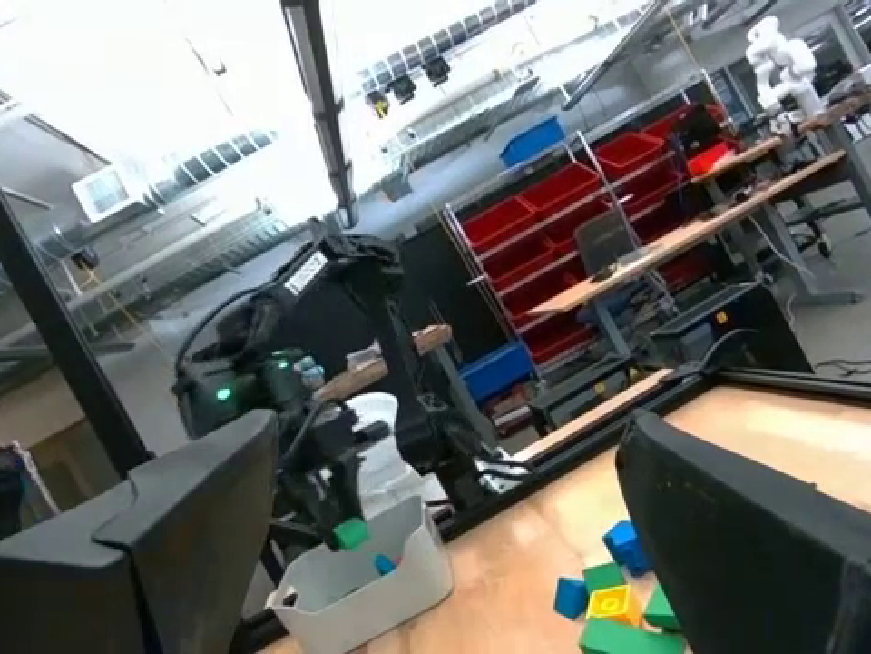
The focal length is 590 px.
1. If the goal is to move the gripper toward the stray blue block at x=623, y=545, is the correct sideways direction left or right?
Right
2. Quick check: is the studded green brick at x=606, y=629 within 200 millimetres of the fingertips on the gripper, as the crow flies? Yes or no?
No
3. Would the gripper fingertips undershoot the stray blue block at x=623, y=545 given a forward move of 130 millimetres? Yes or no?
Yes
